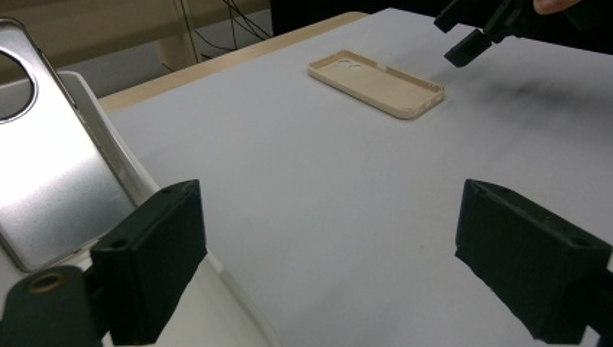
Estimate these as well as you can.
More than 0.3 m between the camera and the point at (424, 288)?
no
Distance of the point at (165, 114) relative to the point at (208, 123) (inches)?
2.3 in
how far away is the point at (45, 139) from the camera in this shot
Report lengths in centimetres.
21.7 cm
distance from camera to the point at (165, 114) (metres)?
0.364 m
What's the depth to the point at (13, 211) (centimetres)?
20.6 cm
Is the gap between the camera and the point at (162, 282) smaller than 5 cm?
no
